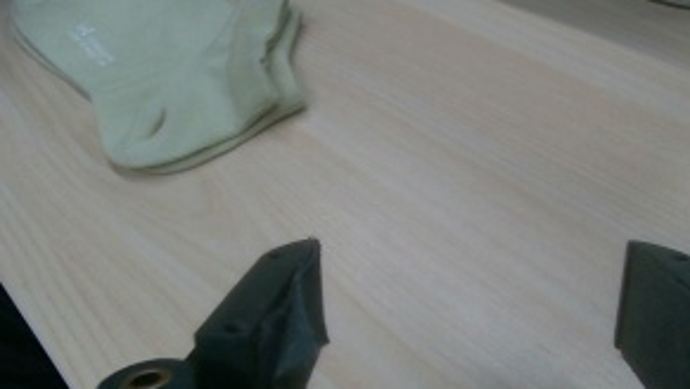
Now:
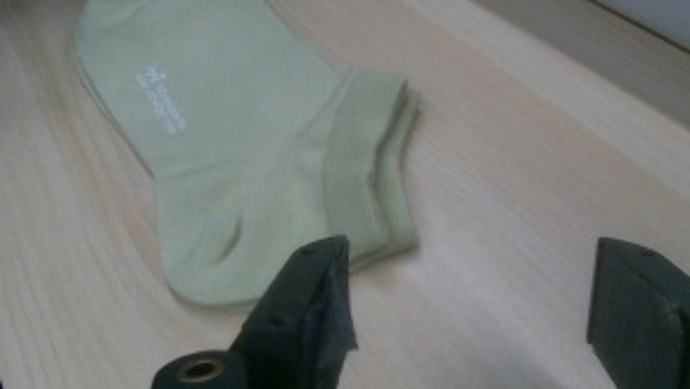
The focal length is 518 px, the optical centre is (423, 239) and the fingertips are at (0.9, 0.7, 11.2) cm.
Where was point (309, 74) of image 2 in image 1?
[211, 11]
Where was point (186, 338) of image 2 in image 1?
[130, 198]
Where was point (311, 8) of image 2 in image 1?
out of view
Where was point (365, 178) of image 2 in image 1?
[259, 62]
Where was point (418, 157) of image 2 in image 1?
[305, 54]
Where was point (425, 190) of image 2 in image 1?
[311, 75]
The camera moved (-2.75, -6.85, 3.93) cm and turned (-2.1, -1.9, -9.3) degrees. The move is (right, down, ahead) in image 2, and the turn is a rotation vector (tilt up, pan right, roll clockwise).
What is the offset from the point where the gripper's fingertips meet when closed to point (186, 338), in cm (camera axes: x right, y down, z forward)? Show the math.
Match in image 1: (130, 198)
Lens distortion: small
With the camera's turn undone = (130, 198) rotated by (2.1, 1.9, 9.3) degrees = (163, 135)
Shift in y = 135 - 338 = -203 px
Pixels from centre = 135 - 239 = -104 px
Depth = (focal length * move down - pixels from centre * move ahead) / shift = (518 * (-6.85) - (-104) * 3.93) / (-203) = (-3548.3 - (-408.72)) / (-203) = -3139.58 / (-203) = 15.5 cm
Right of the camera = (x - centre x) * depth / focal length = (186 - 423) * 15.5 / 518 = -7.1 cm
Down from the camera = (y - centre y) * depth / focal length = (338 - 239) * 15.5 / 518 = 3.0 cm
Offset = (right, down, depth) - fingertips = (-7.1, 3.0, 15.5) - (0.9, 0.7, 11.2) = (-8.0, 2.3, 4.3) cm
Would closing now pinch that exact spot? no
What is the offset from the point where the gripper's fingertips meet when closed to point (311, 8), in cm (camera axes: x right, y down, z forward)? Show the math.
Match in image 1: out of view, so can't triangulate
Depth by eye ≈ 22.8 cm
Right of the camera = (x - centre x) * depth / focal length = (311 - 423) * 22.8 / 518 = -4.9 cm
Down from the camera = (y - centre y) * depth / focal length = (8 - 239) * 22.8 / 518 = -10.2 cm
Offset = (right, down, depth) - fingertips = (-4.9, -10.2, 22.8) - (0.9, 0.7, 11.2) = (-5.8, -10.9, 11.6) cm
Would closing now pinch that exact spot? no
